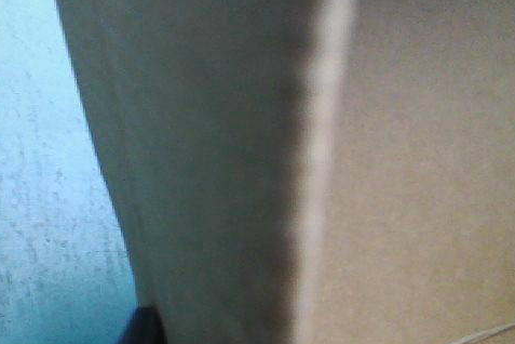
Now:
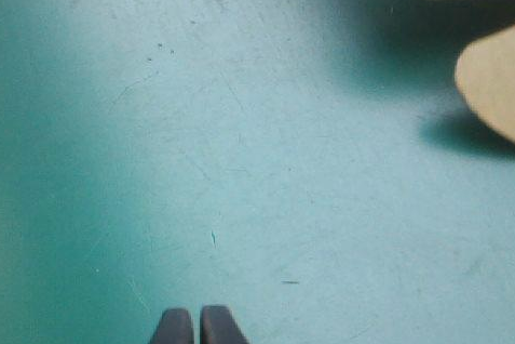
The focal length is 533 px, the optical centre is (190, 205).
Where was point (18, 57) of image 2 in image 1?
out of view
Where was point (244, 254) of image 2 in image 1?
out of view
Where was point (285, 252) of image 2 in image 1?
out of view
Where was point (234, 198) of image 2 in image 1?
out of view
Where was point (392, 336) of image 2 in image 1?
out of view
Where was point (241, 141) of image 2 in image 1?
out of view
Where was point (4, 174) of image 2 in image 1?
out of view
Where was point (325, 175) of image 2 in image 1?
out of view
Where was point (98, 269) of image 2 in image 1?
out of view
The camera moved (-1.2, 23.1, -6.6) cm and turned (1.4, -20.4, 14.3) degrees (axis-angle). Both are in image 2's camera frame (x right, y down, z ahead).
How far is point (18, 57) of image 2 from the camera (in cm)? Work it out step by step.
Same point in image 1: out of view, so can't triangulate
Depth: about 37.2 cm
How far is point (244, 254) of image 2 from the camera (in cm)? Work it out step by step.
Same point in image 1: out of view, so can't triangulate
Depth: about 30.1 cm
